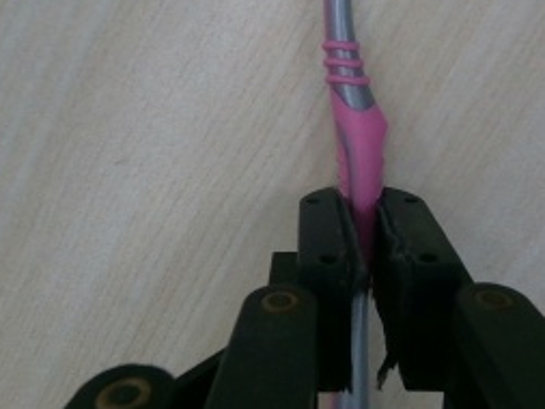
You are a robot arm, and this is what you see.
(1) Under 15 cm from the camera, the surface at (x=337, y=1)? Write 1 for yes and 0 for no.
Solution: 1
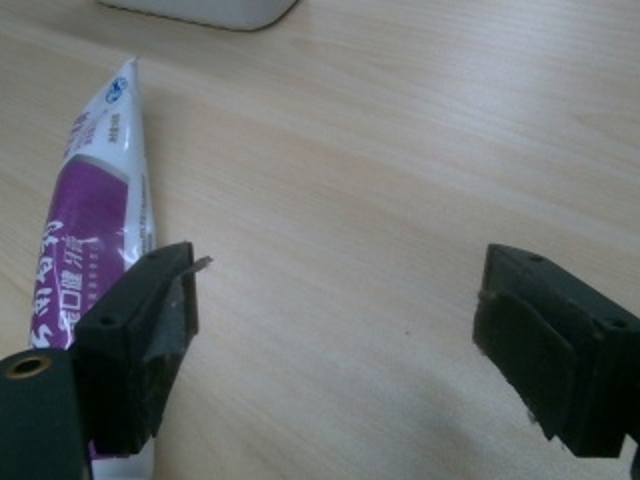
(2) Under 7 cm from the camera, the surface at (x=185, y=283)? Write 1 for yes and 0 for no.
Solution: 0
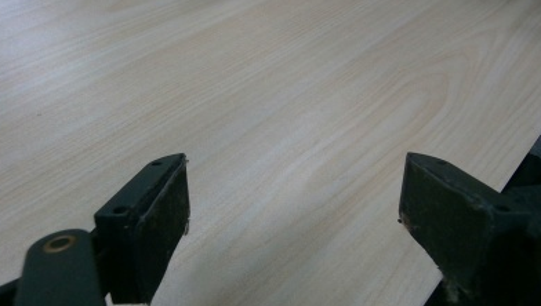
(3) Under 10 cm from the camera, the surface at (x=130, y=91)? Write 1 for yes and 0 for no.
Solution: 0
